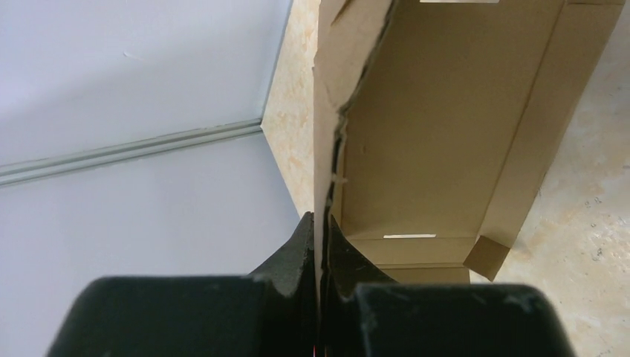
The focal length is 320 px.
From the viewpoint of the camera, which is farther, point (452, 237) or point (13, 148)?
point (13, 148)

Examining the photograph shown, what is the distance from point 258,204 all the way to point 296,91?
0.30 meters

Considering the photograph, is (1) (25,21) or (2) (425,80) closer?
(2) (425,80)

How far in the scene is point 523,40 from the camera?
0.20 m

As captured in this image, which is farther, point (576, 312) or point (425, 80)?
point (576, 312)

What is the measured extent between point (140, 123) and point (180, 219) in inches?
8.64

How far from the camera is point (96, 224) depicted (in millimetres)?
645

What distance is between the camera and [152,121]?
0.68 m

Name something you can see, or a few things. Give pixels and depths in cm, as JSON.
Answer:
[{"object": "paper box", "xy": [445, 127], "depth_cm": 23.2}]

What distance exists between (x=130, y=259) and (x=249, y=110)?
413 millimetres

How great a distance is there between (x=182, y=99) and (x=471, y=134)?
59.2 centimetres

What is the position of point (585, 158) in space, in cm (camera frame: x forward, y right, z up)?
(21.8, 18.3, 1.4)

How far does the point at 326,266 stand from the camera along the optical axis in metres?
0.09

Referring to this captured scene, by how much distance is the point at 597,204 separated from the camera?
0.717 ft

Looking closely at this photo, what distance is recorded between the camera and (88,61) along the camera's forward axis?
1.625 ft

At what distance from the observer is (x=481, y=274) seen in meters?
0.28

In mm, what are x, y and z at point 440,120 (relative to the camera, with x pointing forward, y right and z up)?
(229, 86, 42)

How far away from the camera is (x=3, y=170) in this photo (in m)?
0.63
